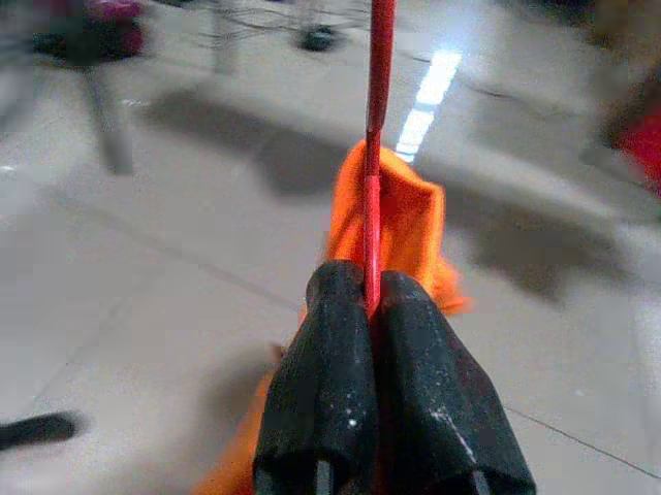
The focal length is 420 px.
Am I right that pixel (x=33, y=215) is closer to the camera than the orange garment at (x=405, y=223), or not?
no
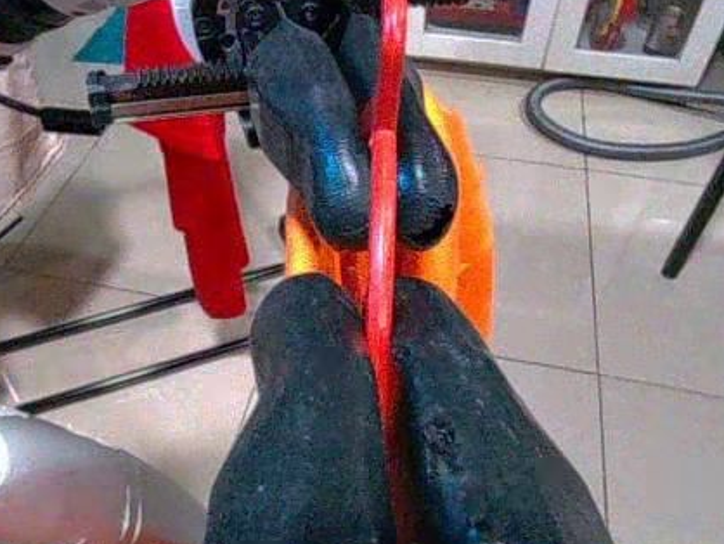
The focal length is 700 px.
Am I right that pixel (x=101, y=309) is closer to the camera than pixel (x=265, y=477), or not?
no
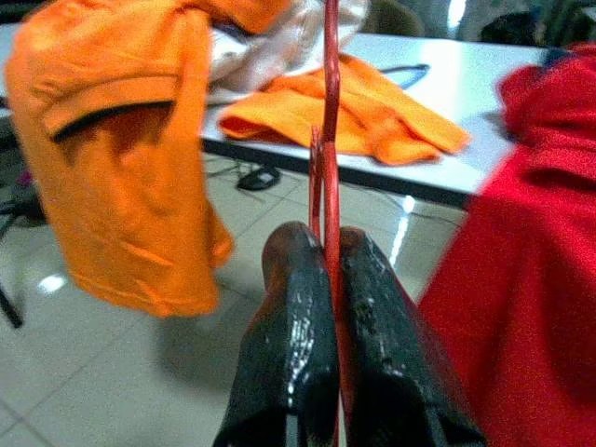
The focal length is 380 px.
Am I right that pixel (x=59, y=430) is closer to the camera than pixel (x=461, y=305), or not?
no
